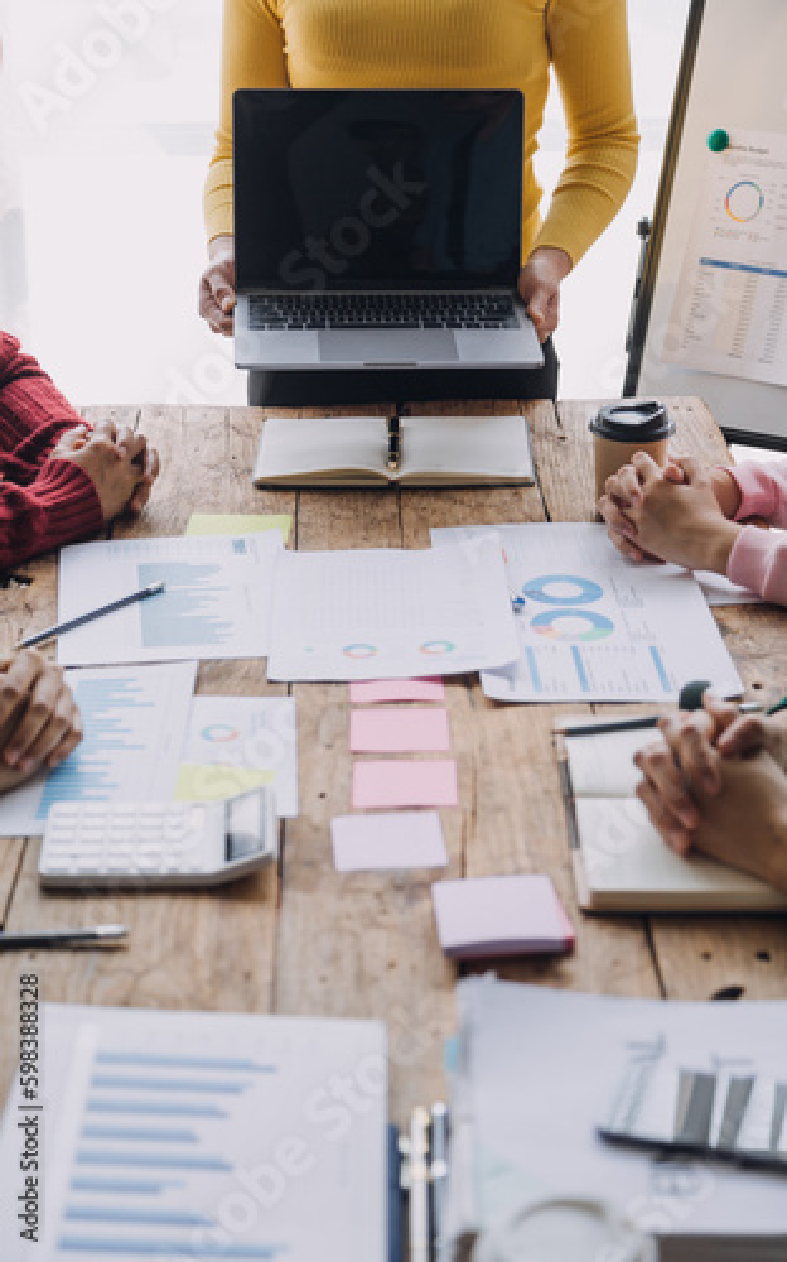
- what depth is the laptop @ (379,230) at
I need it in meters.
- 1.884 m.
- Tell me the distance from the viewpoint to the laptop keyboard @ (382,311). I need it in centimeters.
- Roughly 192.1 cm from the viewpoint.
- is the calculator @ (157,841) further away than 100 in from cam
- nope
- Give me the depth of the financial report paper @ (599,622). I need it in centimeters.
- Roughly 162.3 cm.
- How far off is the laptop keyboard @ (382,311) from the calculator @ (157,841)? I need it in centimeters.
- Just about 74.4 cm.
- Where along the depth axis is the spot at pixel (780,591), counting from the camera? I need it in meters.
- Close to 1.640 m.
